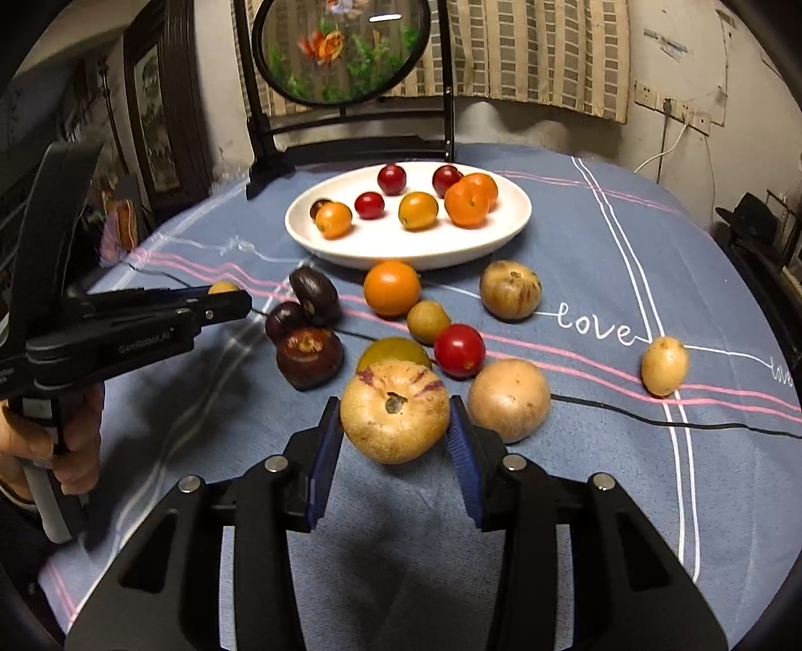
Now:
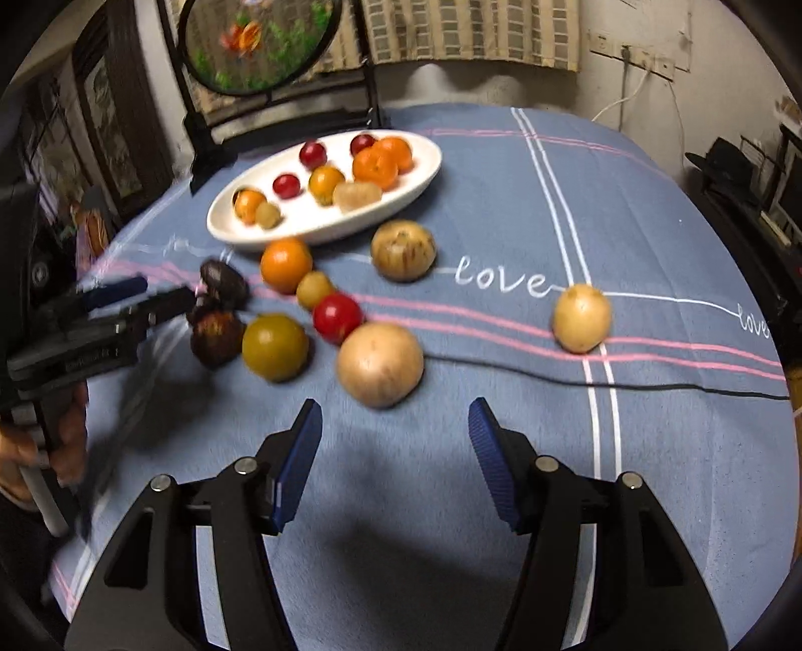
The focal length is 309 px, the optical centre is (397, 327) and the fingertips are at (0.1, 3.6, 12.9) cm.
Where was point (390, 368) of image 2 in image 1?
[533, 404]
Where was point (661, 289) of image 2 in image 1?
[716, 343]
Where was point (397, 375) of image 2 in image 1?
[538, 411]
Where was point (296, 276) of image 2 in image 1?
[407, 301]
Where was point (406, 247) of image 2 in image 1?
[522, 287]
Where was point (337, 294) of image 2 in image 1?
[458, 326]
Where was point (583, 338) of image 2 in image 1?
[669, 383]
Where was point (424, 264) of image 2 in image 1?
[533, 305]
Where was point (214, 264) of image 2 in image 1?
[311, 273]
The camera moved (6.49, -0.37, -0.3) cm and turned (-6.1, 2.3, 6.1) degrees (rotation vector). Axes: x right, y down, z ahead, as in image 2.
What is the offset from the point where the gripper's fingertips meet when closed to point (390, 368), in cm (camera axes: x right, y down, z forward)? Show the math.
In image 1: (533, 404)
Lens distortion: too large to triangulate
Depth ≈ 13.8 cm
Right of the camera = (x − centre x) × depth / focal length = (390 − 397) × 13.8 / 309 = -0.3 cm
Down from the camera = (y − centre y) × depth / focal length = (368 − 327) × 13.8 / 309 = 1.8 cm
Offset = (right, down, depth) − fingertips = (-0.3, 1.8, 13.8) − (0.1, 3.6, 12.9) = (-0.4, -1.8, 0.9) cm
Between the fingers? maybe
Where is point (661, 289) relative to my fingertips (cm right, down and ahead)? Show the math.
In image 1: (716, 343)
Lens distortion: too large to triangulate
Depth ≈ 16.2 cm
Right of the camera ≈ 19.3 cm
Down from the camera ≈ -2.8 cm
Offset = (right, down, depth) − fingertips = (19.3, -2.8, 16.2) − (0.1, 3.6, 12.9) = (19.2, -6.4, 3.3) cm
Between the fingers? no
